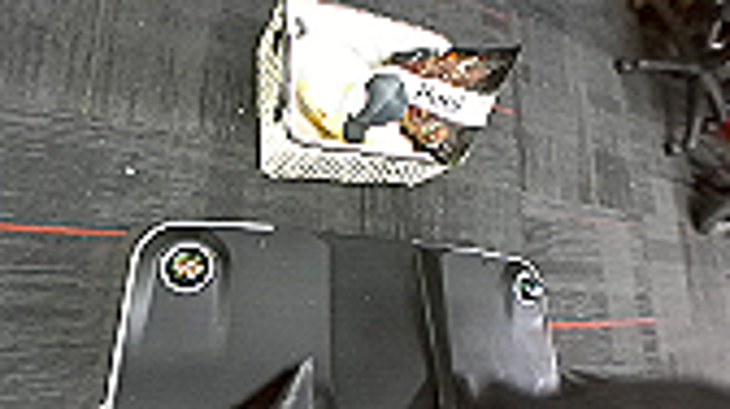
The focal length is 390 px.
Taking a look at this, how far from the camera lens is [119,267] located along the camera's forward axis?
0.634 meters

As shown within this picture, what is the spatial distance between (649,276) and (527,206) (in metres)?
0.651

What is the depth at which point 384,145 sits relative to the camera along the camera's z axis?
77.9cm

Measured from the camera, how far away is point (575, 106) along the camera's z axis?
53.34 inches

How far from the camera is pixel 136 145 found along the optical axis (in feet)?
2.219

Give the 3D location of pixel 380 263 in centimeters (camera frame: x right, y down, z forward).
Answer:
(3.1, 7.3, 60.1)

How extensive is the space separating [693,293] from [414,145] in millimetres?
1476

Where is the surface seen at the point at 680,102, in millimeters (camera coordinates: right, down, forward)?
(1469, -520, 1776)

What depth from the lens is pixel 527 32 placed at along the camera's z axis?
4.243 feet

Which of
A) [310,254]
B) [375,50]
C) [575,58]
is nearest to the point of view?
[310,254]

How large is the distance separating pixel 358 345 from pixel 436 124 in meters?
0.455

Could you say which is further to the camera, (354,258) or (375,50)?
(375,50)

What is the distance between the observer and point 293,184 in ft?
2.648

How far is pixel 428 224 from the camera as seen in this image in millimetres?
960

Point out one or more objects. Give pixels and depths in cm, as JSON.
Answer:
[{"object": "basket", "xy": [358, 102], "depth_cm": 66.3}, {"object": "floor", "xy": [119, 132], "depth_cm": 66.7}]

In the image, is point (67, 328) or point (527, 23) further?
point (527, 23)

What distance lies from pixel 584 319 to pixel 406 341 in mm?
874

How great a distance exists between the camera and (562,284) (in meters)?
1.160
